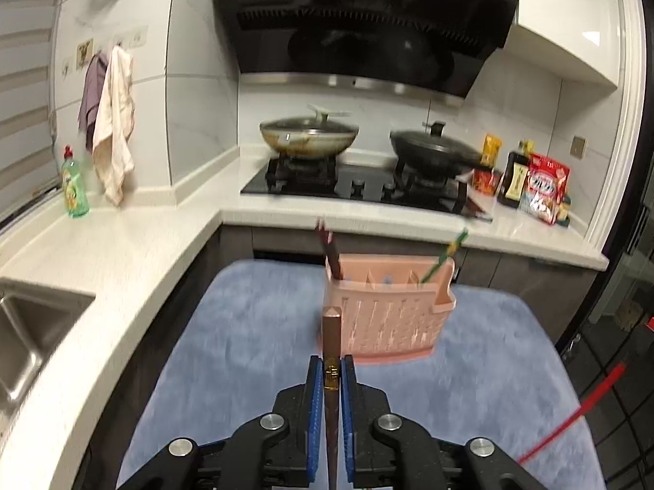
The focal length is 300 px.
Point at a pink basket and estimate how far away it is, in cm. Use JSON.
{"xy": [393, 318], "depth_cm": 38.9}
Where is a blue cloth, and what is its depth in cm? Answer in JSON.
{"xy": [493, 379], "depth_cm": 42.6}
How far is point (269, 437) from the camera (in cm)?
6.9
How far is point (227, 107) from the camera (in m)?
0.95
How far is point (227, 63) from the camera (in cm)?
82.7
